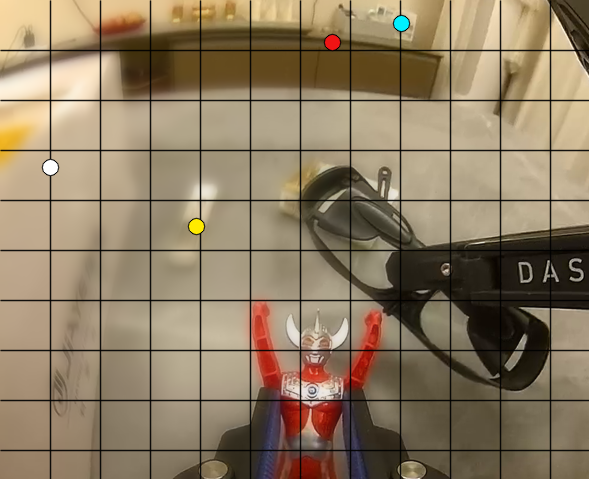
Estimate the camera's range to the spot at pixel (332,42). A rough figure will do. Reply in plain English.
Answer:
About 54 inches from the camera.
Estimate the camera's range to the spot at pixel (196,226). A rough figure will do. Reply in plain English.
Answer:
10 inches.
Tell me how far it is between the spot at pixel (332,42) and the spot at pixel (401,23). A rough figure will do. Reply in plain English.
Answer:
The distance is about 21 inches.
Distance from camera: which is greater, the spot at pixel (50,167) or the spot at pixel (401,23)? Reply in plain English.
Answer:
It's the spot at pixel (401,23).
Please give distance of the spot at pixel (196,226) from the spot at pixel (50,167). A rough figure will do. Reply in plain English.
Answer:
Estimated: 5 inches.
